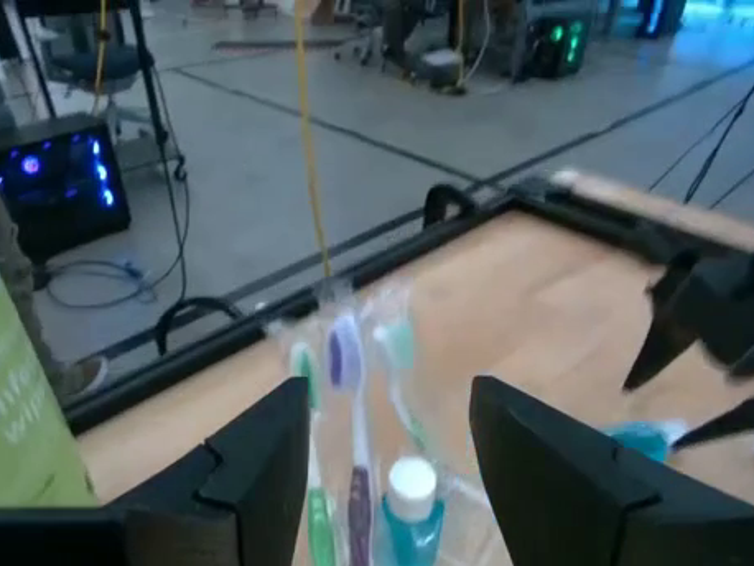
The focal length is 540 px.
Input: In a depth visualization where nearer surfaces are drawn brighter, which would appear darker, the small blue bottle at column 412, row 509 or the toothbrush at column 303, row 359?
A: the small blue bottle
B: the toothbrush
Output: B
Input: If the gripper ignored the item closer to the image's bottom edge, which of the small blue bottle at column 412, row 509 or the toothbrush at column 303, row 359 would it pick?
A: the small blue bottle
B: the toothbrush
Output: B
